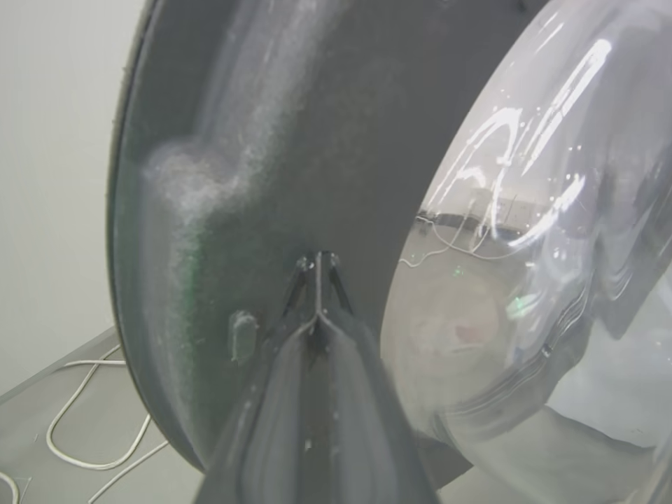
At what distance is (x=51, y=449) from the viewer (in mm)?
665

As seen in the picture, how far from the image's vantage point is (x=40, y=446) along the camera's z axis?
2.201 ft

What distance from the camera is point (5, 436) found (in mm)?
688

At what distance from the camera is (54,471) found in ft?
2.056
